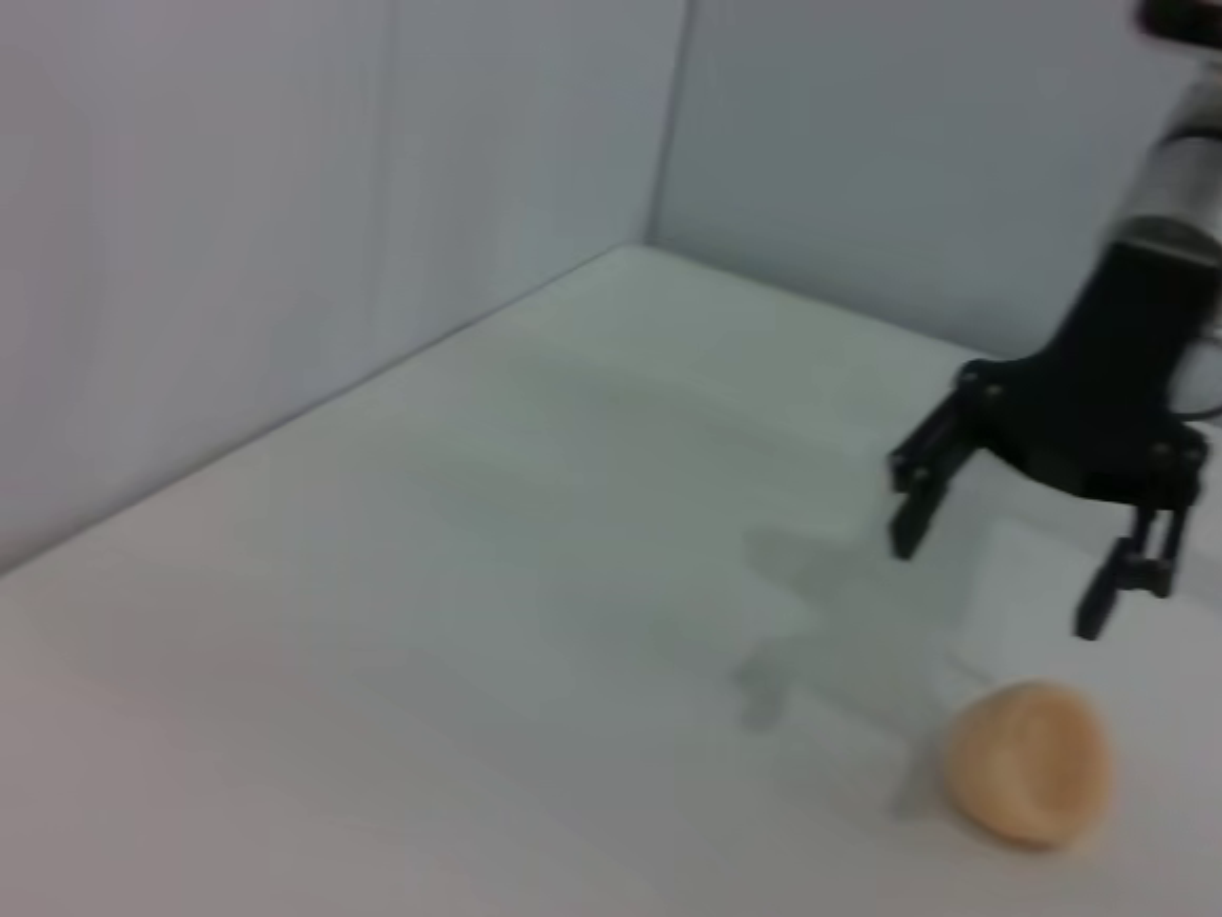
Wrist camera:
Input: Could you tell me whether the pastry would fit into a gap 3.6 cm wide? True or false?
Output: false
